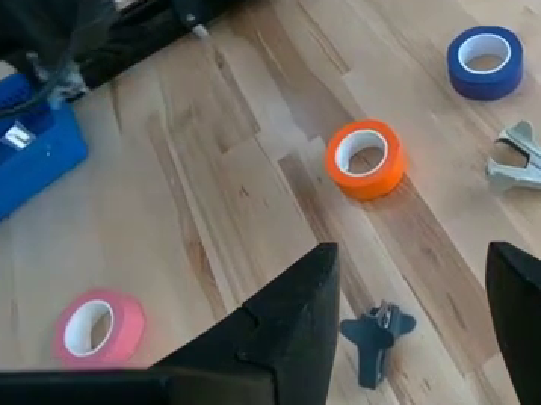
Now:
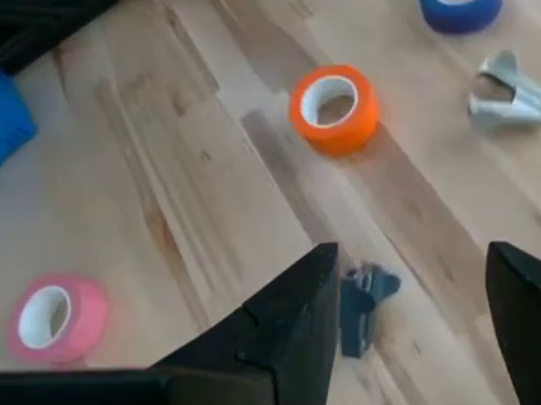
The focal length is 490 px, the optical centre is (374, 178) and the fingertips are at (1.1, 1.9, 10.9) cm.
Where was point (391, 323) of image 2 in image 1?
[404, 359]
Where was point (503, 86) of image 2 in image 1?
[520, 152]
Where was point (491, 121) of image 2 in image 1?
[506, 183]
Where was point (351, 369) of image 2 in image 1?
[365, 399]
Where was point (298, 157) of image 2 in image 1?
[328, 200]
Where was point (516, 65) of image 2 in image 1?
[532, 135]
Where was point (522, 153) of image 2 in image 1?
[532, 213]
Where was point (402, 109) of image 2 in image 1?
[426, 164]
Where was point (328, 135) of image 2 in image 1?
[358, 183]
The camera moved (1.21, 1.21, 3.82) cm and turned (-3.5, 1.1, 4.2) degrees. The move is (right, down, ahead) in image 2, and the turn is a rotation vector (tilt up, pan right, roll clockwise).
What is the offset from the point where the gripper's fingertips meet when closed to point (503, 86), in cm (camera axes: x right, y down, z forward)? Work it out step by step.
Same point in image 1: (520, 152)
Lens distortion: small
Without the rotation = (520, 152) rotated by (3.5, -1.1, -4.2) degrees = (507, 112)
Disparity in y = 112 - 86 = 26 px
Pixels from centre = 112 - 178 = -66 px
Depth = (focal length * move down - pixels from centre * move ahead) / disparity = (490 * 1.21 - (-66) * 3.82) / 26 = (592.9 - (-252.12)) / 26 = 845.02 / 26 = 32.5 cm
Right of the camera = (x - centre x) * depth / focal length = (503 - 374) * 32.5 / 490 = 8.6 cm
Down from the camera = (y - centre y) * depth / focal length = (86 - 178) * 32.5 / 490 = -6.1 cm
Offset = (right, down, depth) - fingertips = (8.6, -6.1, 32.5) - (1.1, 1.9, 10.9) = (7.5, -8.0, 21.6) cm
If I closed now, would that point be between the fingertips? no
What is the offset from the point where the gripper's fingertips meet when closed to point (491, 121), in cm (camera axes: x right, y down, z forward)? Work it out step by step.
Same point in image 1: (506, 183)
Lens distortion: small
Without the rotation = (506, 183) rotated by (3.5, -1.1, -4.2) degrees = (495, 144)
Disparity in y = 144 - 121 = 23 px
Pixels from centre = 144 - 178 = -34 px
Depth = (focal length * move down - pixels from centre * move ahead) / disparity = (490 * 1.21 - (-34) * 3.82) / 23 = (592.9 - (-129.88)) / 23 = 722.78 / 23 = 31.4 cm
Right of the camera = (x - centre x) * depth / focal length = (491 - 374) * 31.4 / 490 = 7.5 cm
Down from the camera = (y - centre y) * depth / focal length = (121 - 178) * 31.4 / 490 = -3.7 cm
Offset = (right, down, depth) - fingertips = (7.5, -3.7, 31.4) - (1.1, 1.9, 10.9) = (6.4, -5.6, 20.5) cm
If I closed now, would that point be between the fingertips? no
